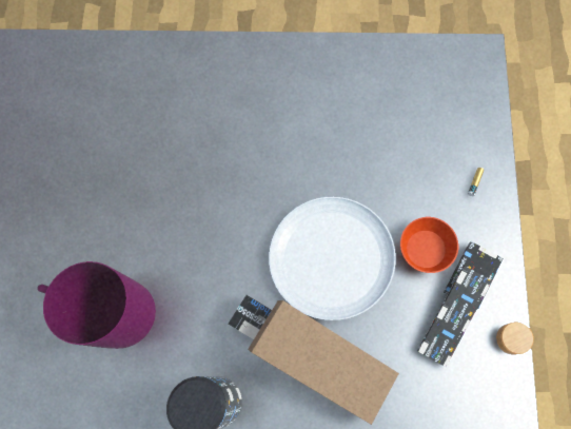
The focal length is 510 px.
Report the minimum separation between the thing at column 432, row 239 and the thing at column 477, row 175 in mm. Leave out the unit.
68
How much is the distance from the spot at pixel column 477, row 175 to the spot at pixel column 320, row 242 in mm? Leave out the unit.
252
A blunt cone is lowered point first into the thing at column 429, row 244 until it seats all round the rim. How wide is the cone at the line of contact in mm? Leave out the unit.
77
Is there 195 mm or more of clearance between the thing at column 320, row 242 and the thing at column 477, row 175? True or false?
false
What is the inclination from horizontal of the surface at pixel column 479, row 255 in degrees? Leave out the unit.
0
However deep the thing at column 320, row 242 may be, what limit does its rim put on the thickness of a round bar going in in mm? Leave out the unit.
173
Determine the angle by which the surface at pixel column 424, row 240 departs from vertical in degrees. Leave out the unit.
90
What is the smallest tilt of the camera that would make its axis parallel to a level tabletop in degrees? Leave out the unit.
71
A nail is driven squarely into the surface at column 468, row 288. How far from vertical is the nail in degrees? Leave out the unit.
9
